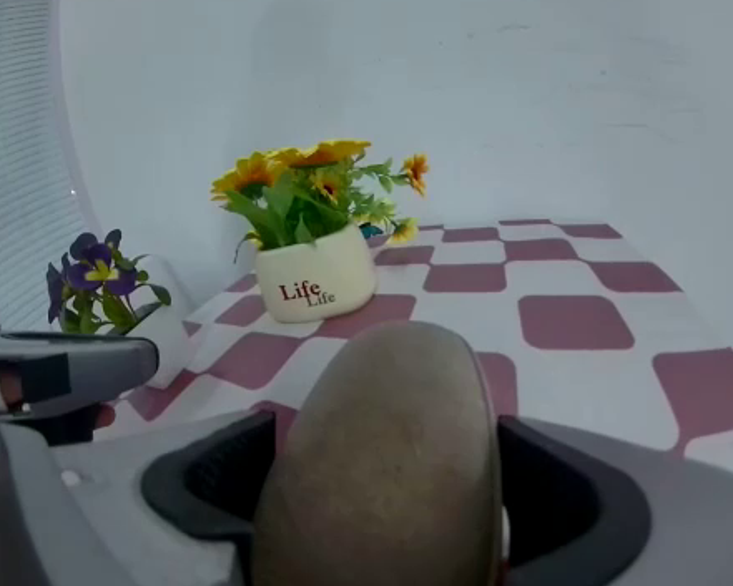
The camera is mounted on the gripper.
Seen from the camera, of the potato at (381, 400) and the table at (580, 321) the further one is the table.
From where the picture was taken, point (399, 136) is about 39cm away.
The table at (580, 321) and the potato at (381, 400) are 17cm apart.
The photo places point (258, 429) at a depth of 8cm.
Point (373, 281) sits 25cm from the camera.
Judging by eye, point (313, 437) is 7cm from the camera.
